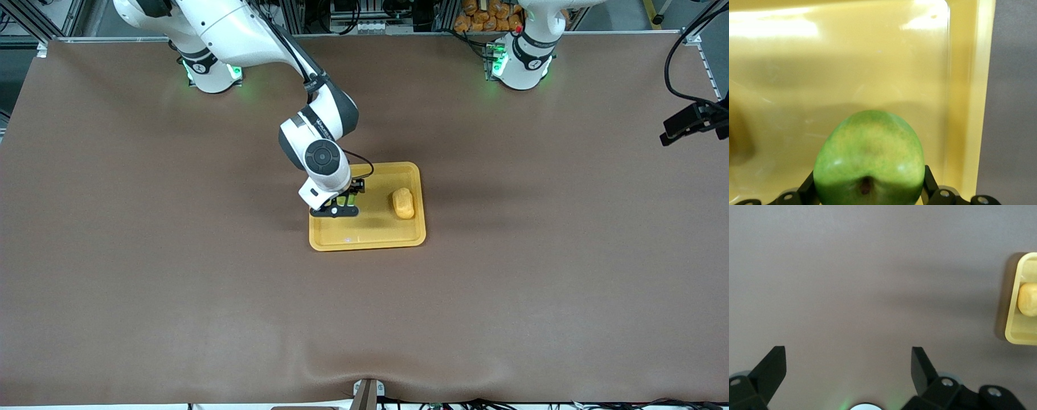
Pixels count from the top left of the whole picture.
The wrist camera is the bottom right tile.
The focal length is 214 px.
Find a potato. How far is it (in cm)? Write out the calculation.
Pixel: (1029, 300)
Opposite edges: (1027, 283), (1027, 315)
Size in pixels = 315 - 283 = 32 px
Physical size ≈ 9.1 cm
Distance = focal length · physical size / size in pixels = 214 · 9.1 / 32 = 60.9 cm
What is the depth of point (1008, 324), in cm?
61.0
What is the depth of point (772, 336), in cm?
69.9
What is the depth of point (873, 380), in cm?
69.9
